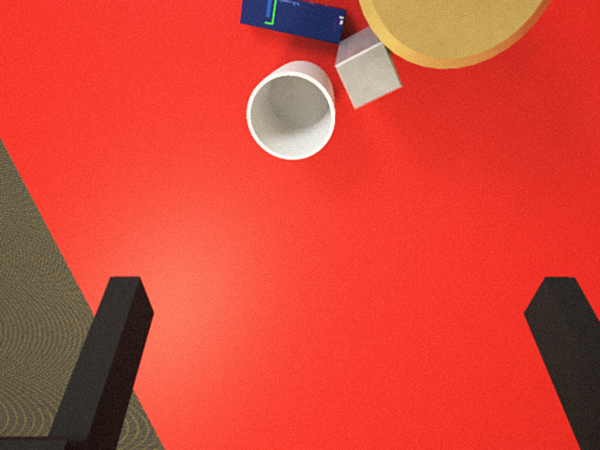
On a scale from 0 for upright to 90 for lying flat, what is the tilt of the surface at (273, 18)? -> 90 degrees.
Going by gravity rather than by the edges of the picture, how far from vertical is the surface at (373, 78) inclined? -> 90 degrees.
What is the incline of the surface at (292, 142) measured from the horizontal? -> 87 degrees.
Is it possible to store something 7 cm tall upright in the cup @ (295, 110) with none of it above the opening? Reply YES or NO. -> NO.
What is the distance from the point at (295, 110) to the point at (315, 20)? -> 5 cm.
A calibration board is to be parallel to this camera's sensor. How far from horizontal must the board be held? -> 30 degrees.
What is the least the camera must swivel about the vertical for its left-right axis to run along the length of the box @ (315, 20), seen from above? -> 10 degrees.
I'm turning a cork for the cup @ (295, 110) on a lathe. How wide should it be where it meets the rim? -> 4 cm.
